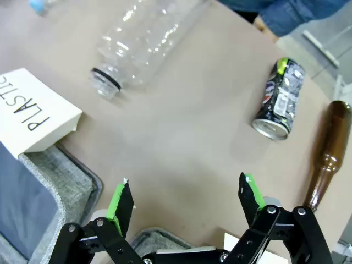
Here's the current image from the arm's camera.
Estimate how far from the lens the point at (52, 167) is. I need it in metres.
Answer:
About 0.172 m.
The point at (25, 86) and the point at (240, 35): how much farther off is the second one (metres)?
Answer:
About 0.095 m.
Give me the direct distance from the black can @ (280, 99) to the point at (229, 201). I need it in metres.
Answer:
About 0.149 m.
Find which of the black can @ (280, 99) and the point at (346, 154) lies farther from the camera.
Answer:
The point at (346, 154).
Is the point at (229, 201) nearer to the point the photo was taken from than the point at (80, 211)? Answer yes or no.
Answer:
No.
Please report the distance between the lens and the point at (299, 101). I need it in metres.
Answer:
About 0.284 m.
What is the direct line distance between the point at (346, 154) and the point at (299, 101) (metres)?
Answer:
About 0.158 m.
